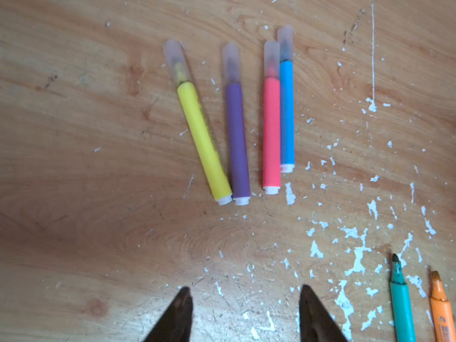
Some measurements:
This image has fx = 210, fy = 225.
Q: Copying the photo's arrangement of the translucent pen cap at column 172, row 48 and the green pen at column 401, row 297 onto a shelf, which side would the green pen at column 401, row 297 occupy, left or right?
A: Right
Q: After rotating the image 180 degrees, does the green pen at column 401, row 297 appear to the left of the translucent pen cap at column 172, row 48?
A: Yes
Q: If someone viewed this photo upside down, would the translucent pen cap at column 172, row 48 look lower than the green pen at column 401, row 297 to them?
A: Yes
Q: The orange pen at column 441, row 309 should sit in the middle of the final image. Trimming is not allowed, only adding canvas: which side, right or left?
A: Right
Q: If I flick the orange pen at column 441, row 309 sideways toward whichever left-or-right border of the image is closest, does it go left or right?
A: Right
